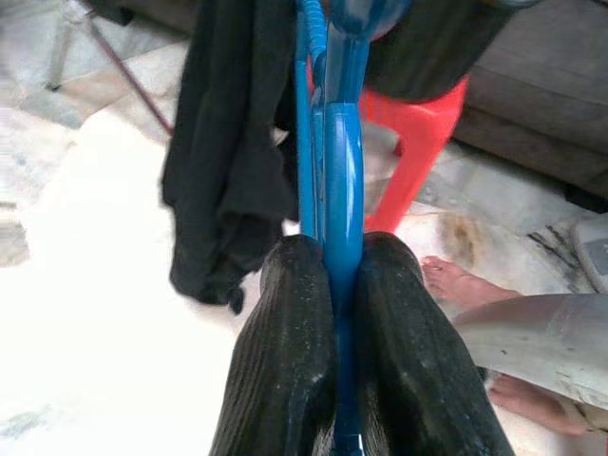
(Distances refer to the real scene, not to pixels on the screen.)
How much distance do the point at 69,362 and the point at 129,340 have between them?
0.372 feet

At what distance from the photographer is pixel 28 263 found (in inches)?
32.37

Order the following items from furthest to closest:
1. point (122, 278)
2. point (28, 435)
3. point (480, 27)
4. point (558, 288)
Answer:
point (558, 288), point (122, 278), point (28, 435), point (480, 27)

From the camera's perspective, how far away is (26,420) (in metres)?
0.702

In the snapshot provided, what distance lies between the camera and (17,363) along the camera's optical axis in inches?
29.07

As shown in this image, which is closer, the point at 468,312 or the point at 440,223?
the point at 468,312

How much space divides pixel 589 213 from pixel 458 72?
0.942 meters

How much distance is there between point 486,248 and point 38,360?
1088mm

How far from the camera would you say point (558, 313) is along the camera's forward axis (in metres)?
0.357

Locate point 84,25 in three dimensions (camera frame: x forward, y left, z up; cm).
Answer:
(75.7, 44.5, 40.6)

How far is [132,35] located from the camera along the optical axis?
115.8 cm

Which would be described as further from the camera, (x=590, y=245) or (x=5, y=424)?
(x=590, y=245)

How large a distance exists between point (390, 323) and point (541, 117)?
109.1 centimetres

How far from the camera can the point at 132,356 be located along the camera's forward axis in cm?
77.9

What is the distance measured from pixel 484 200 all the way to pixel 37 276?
116.4 centimetres

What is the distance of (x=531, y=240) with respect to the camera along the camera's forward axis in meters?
1.096

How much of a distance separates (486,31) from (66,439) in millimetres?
943

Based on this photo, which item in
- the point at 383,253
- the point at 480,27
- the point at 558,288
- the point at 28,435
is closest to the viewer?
the point at 383,253

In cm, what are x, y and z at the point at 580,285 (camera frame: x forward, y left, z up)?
(105.5, -75.8, -15.8)

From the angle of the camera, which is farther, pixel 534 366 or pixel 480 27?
pixel 480 27

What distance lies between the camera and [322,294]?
2.76 inches

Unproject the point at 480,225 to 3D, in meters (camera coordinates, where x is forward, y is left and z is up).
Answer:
(1.088, -0.492, 0.008)

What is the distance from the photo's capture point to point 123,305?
32.22 inches
